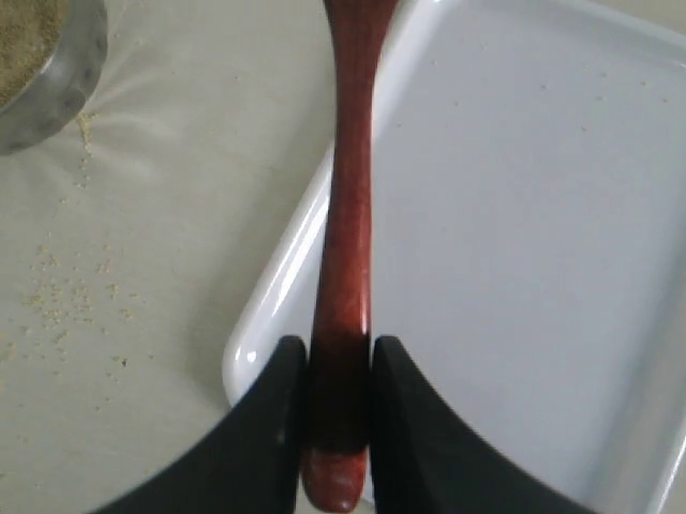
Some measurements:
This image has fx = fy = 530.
> In terms of distance to the camera, which is greater: point (348, 453) or point (402, 199)?
point (402, 199)
> Please report how much more distance separates the camera from point (679, 77) than from point (357, 137). Give it in centimeters. Digits only.
15.6
> Kindly provide the distance between point (561, 313) and point (357, 137). Give it in centimeters. Digits only.
18.1
> Depth to point (557, 486), please. Give it in centimeters. Digits only.
23.6
> Point (223, 298) is how far from the camera (centimeters)? Digits only.
27.6
> If I drew a straight line from point (402, 199) to point (223, 298), how long would it be (centimeters)? Digits only.
10.7
> Find the distance between point (561, 313) and the camera. Give it in centimeters. Digits only.
25.2
> Tell me how far it is between point (679, 77) and point (348, 453). Give it in centimeters. Digits only.
26.8
